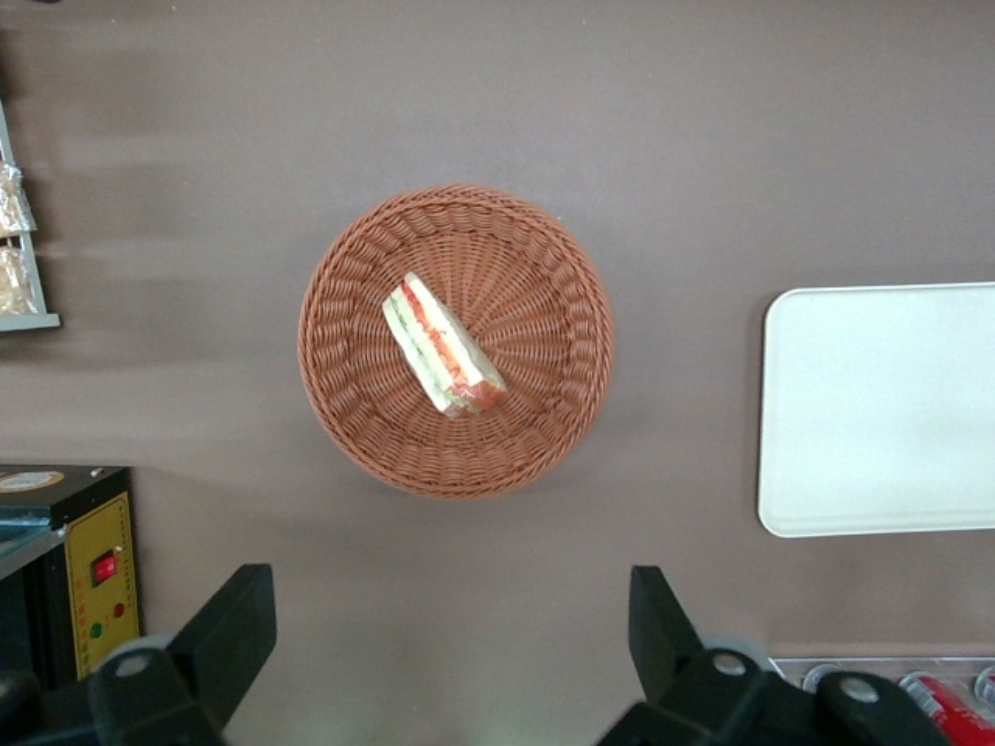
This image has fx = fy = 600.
EE vertical move in image to aim at the sandwich:
up
the sandwich lateral side vs the fingertips:
left
the sandwich forward offset from the jaw tips along the approach axis:
14 inches
